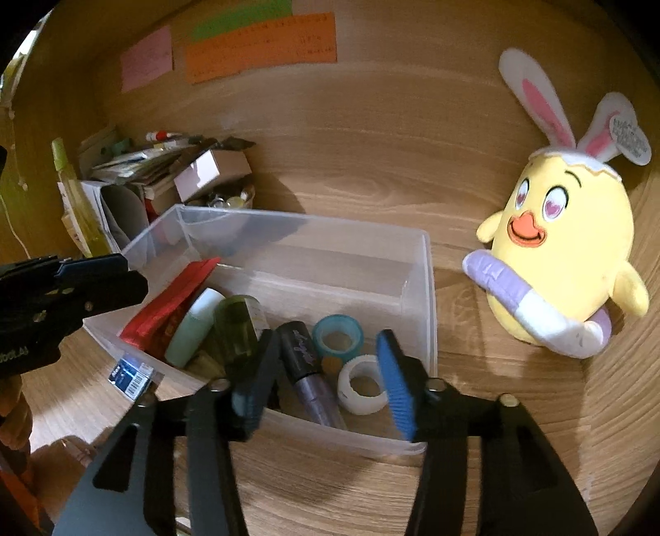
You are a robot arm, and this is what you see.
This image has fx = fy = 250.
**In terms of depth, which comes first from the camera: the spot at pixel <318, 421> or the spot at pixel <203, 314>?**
spot at pixel <318, 421>

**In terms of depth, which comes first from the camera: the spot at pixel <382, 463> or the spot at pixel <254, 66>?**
spot at pixel <382, 463>

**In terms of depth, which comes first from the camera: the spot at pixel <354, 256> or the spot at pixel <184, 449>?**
spot at pixel <184, 449>

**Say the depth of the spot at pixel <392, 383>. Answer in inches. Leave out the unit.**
3.6

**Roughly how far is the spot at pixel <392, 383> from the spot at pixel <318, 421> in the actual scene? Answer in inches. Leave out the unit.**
3.0

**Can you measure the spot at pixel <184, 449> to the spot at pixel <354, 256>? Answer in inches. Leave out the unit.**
8.4

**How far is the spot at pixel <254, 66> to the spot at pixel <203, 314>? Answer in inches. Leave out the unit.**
10.9

